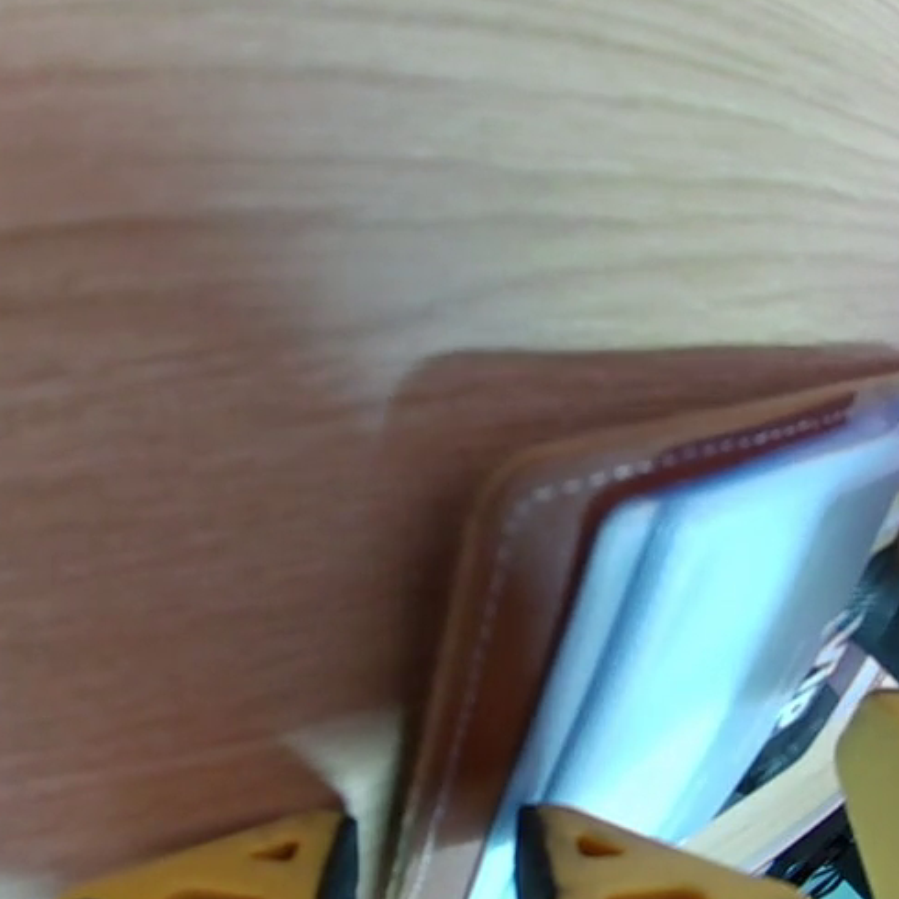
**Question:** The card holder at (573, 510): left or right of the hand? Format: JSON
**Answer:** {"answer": "right"}

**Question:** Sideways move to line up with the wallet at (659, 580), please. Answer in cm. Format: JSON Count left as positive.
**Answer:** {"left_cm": -2.3}

